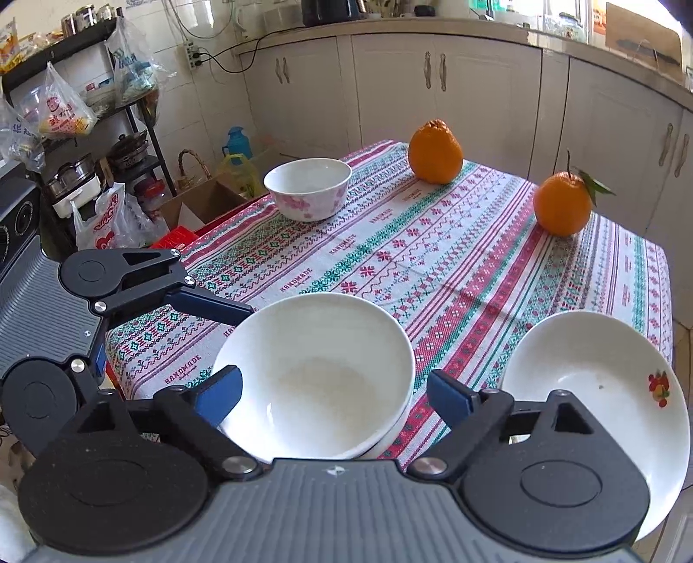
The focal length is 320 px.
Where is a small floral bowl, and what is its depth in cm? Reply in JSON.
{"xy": [309, 200], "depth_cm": 34.8}
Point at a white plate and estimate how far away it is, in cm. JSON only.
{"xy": [595, 356], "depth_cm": 20.2}
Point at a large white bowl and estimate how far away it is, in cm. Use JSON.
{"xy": [325, 364], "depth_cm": 18.3}
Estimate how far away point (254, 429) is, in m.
0.152
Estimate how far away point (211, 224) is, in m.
0.828
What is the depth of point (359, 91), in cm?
114.9
